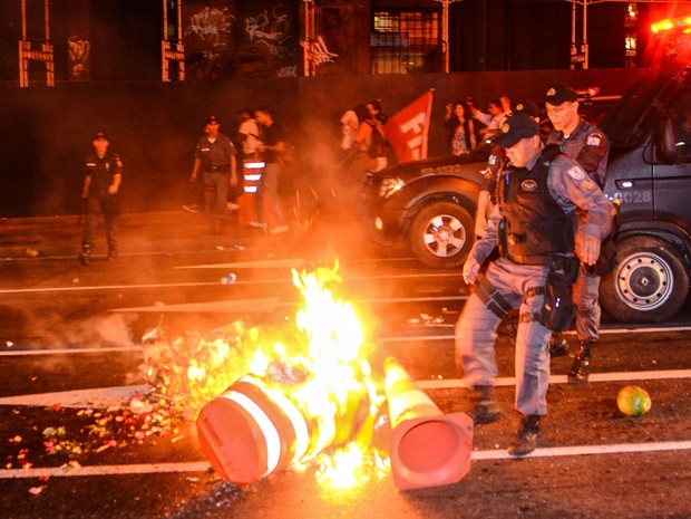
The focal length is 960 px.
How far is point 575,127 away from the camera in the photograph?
289 inches

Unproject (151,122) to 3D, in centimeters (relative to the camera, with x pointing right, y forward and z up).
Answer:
(-373, 1848, 263)

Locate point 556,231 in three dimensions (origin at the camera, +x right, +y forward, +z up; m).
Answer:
(1.25, 5.69, 0.16)

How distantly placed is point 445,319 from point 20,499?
16.0 feet

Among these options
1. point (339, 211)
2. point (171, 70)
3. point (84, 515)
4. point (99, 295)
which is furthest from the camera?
point (171, 70)

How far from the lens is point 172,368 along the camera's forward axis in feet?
21.8

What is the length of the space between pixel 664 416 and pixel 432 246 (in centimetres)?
608

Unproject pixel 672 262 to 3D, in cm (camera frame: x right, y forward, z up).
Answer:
(288, 850, -3)

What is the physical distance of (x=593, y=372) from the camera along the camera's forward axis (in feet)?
23.6

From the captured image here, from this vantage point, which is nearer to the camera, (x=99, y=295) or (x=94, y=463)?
(x=94, y=463)

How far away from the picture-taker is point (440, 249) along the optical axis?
12031mm

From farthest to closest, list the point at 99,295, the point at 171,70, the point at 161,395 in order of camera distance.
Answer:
the point at 171,70
the point at 99,295
the point at 161,395

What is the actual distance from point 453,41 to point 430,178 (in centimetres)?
1187

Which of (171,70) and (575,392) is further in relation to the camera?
(171,70)

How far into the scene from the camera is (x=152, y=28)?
883 inches

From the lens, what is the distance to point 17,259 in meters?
14.3

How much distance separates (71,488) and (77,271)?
25.8ft

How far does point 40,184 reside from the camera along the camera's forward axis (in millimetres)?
18469

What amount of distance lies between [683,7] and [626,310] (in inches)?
594

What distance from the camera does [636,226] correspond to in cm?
842

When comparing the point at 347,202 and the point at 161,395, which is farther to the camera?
the point at 347,202

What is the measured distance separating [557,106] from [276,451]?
366cm

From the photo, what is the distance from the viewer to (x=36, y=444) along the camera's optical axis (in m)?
5.92
